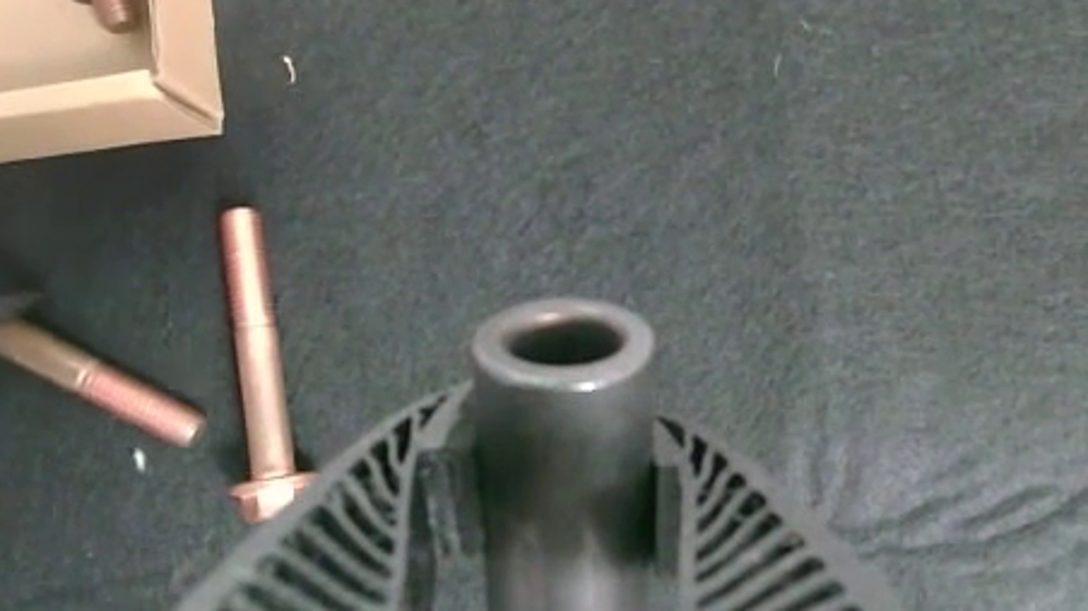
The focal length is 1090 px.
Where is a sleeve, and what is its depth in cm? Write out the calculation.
Position in the image: (566, 503)
Edges: (468, 483), (655, 483)
Span in pixels = 655 − 468 = 187 px
Real span ≈ 2.1 cm
Depth = focal length × real span ÷ span in pixels = 1090 × 2.1 ÷ 187 = 12.2 cm
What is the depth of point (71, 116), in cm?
23.6
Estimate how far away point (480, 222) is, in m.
0.26
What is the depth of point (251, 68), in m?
0.27
